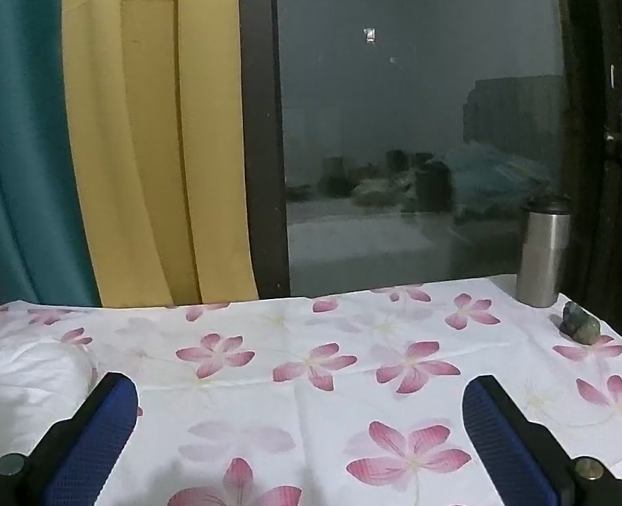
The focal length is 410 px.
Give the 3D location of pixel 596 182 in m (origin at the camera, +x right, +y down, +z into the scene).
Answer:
(0.697, -0.177, 0.821)

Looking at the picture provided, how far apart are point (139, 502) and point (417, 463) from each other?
23.5 cm

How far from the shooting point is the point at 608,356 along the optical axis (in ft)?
1.336

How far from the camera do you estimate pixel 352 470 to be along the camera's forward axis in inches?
12.08

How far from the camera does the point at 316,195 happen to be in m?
0.776

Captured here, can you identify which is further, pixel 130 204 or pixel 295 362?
pixel 130 204

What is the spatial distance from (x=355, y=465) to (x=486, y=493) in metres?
0.113

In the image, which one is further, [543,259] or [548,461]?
[543,259]

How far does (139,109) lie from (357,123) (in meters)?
0.417

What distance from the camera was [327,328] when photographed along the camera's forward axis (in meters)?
0.555

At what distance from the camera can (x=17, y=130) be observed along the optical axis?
47.6 centimetres

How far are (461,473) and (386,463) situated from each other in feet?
0.216

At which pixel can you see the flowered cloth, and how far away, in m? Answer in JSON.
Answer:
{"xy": [412, 358], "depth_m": 0.467}

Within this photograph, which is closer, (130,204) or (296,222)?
(130,204)

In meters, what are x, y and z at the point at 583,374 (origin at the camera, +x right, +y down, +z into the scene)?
(0.316, 0.137, 0.385)

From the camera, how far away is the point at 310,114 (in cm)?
71.4

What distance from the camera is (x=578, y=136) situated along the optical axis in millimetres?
896

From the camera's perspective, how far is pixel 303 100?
699 mm
